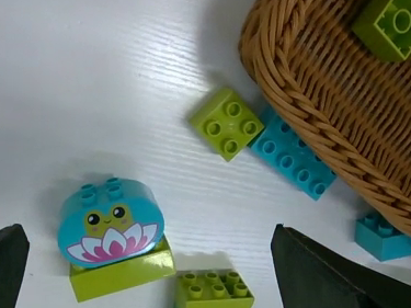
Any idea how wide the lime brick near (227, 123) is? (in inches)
1.5 inches

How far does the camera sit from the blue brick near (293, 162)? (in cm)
27.2 centimetres

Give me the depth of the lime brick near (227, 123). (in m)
0.258 metres

